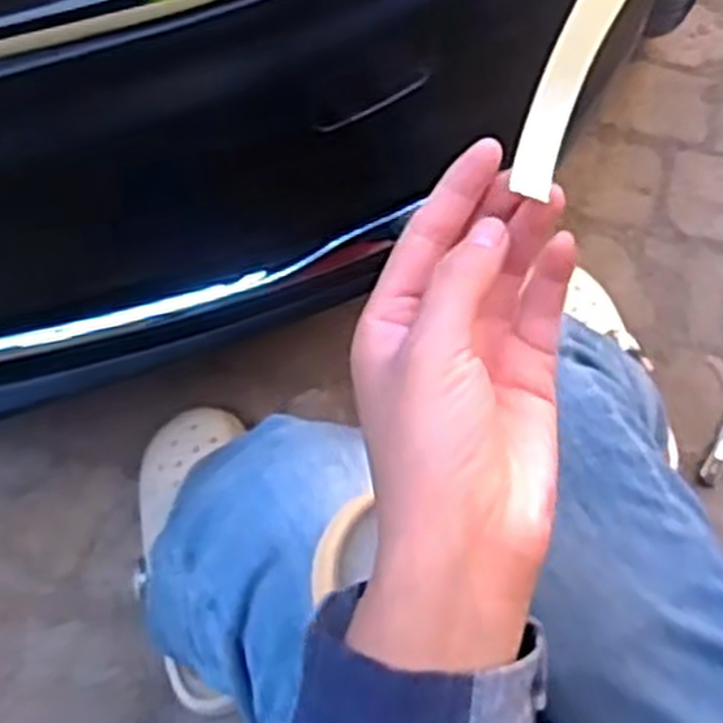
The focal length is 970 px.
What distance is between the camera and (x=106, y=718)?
946 millimetres

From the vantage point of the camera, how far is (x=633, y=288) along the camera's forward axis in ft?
3.295

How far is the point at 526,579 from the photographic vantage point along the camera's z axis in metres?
0.331

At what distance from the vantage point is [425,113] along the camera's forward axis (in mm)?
547

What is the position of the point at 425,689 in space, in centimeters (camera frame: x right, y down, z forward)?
(2.2, 9.9, 32.3)

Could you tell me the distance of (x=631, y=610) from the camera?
486 millimetres

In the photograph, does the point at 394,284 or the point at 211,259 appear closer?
the point at 394,284

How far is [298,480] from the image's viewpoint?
0.497 metres

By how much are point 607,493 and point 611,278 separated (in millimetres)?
562

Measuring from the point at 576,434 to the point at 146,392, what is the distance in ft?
2.018

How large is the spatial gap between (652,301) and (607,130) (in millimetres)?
210

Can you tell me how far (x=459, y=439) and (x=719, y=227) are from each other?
0.820 metres

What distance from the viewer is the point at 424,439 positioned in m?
0.315

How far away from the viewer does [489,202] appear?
14.38 inches

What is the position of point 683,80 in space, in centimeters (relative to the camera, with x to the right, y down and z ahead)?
(38.0, -33.0, 107.2)

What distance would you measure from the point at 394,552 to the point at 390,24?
1.024 ft

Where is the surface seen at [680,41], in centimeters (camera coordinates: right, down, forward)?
(39.2, -39.2, 110.7)

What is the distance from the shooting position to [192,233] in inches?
23.76

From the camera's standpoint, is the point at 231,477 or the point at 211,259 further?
the point at 211,259

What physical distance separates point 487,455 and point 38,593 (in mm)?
755

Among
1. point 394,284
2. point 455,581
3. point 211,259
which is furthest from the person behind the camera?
point 211,259

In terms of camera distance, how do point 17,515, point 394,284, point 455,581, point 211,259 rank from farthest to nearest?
point 17,515 > point 211,259 > point 394,284 > point 455,581
